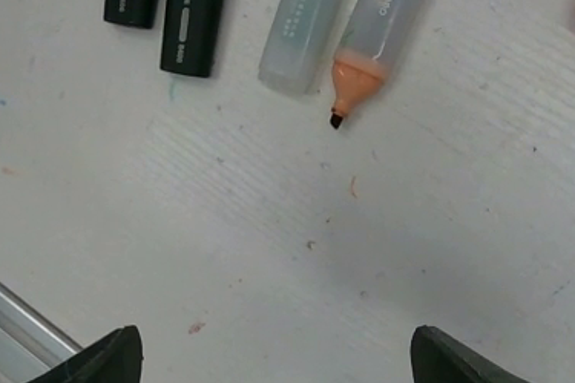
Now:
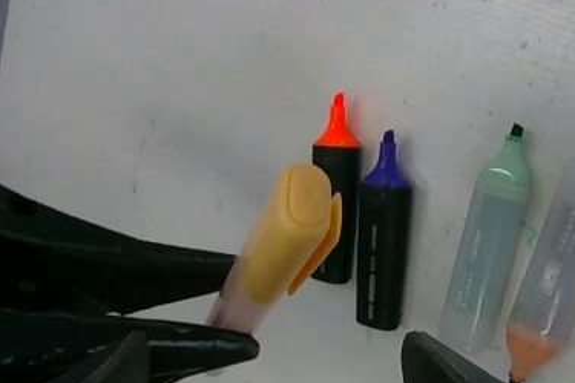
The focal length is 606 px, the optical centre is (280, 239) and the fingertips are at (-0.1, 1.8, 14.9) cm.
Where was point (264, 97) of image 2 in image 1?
out of view
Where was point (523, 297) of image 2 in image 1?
[356, 23]
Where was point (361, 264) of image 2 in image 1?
out of view
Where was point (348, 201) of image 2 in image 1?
out of view
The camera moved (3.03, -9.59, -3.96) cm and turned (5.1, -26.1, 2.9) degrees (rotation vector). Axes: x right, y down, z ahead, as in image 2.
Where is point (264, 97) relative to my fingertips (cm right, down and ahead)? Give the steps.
Same point in image 1: out of view, so can't triangulate
Estimated depth: about 35.9 cm
Right of the camera = (x - centre x) * depth / focal length = (264 - 280) * 35.9 / 606 = -0.9 cm
Down from the camera = (y - centre y) * depth / focal length = (97 - 239) * 35.9 / 606 = -8.4 cm
From the fingertips = (right, down, depth) - fingertips = (-0.9, -8.4, 35.9) - (-0.1, 1.8, 14.9) = (-0.8, -10.2, 21.0) cm
Would the fingertips close on that exact spot? no
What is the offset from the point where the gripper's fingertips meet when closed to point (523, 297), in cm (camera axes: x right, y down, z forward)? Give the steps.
Same point in image 1: (356, 23)
Lens distortion: small
With the camera's turn undone = (356, 23) rotated by (-5.1, 26.1, -2.9) degrees = (657, 39)
Disparity in y = 39 - 297 = -258 px
Pixels from centre = 39 - 239 = -200 px
Depth = (focal length * move down - pixels from centre * move ahead) / disparity = (606 * (-9.59) - (-200) * (-3.96)) / (-258) = (-5811.54 - 792) / (-258) = -6603.54 / (-258) = 25.6 cm
Right of the camera = (x - centre x) * depth / focal length = (523 - 280) * 25.6 / 606 = 10.3 cm
Down from the camera = (y - centre y) * depth / focal length = (297 - 239) * 25.6 / 606 = 2.5 cm
From the fingertips = (right, down, depth) - fingertips = (10.3, 2.5, 25.6) - (-0.1, 1.8, 14.9) = (10.4, 0.7, 10.7) cm
Would the fingertips close on that exact spot? no
